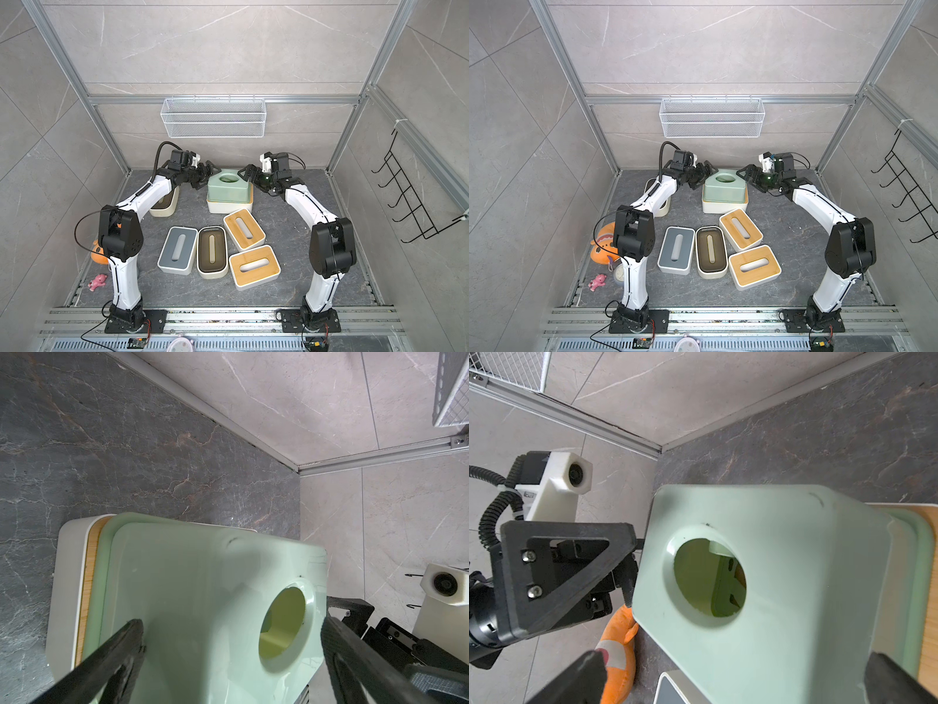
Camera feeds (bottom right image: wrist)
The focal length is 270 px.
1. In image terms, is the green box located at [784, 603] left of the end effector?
No
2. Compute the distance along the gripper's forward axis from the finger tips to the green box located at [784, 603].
Approx. 23mm
